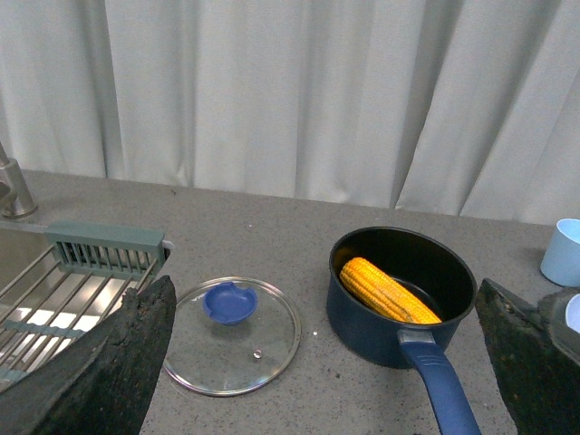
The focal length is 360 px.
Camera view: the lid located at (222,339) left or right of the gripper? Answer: Left
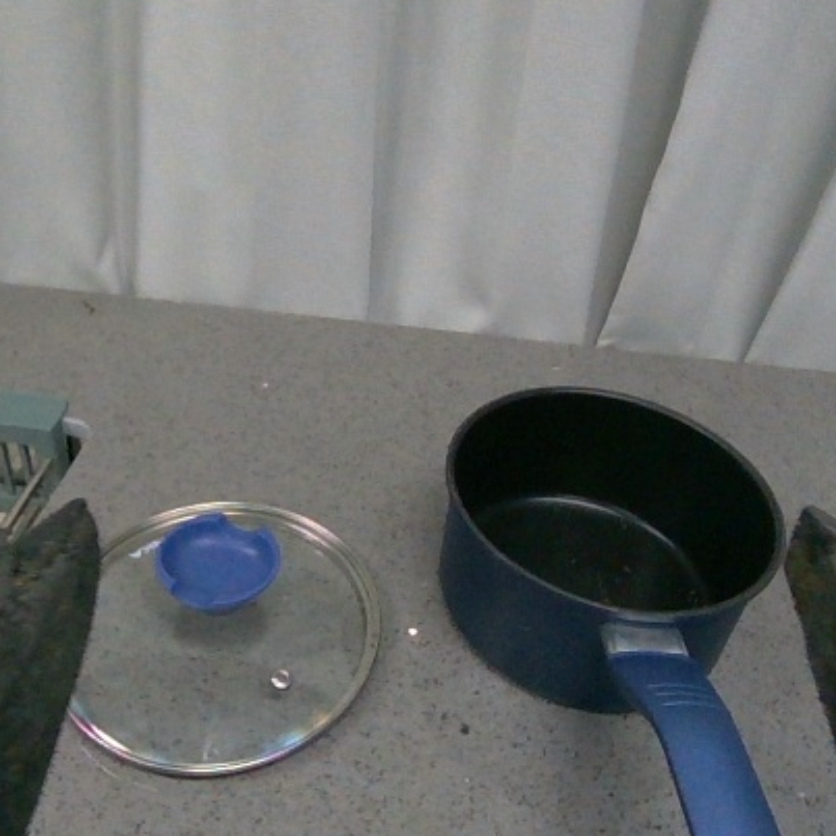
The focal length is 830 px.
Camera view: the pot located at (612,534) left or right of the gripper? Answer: Right
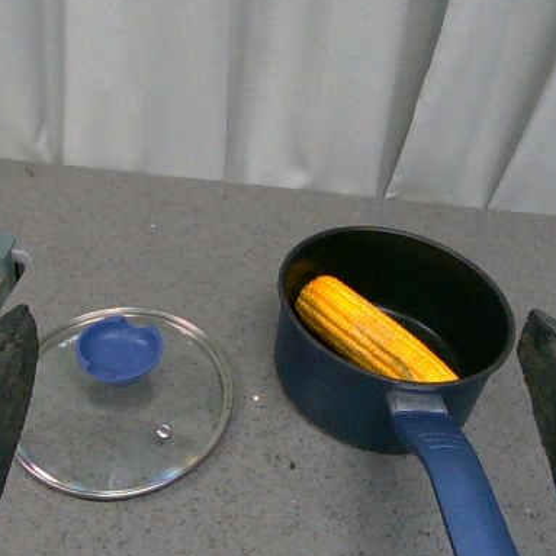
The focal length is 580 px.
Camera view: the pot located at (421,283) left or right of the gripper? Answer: Right
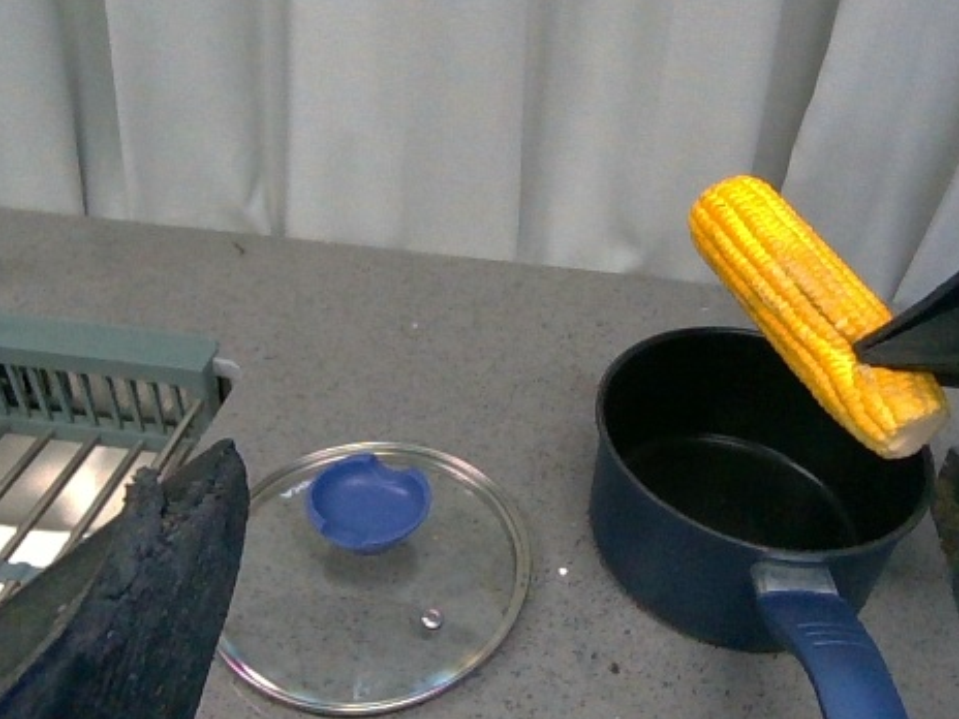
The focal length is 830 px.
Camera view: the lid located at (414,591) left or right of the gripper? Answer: Left
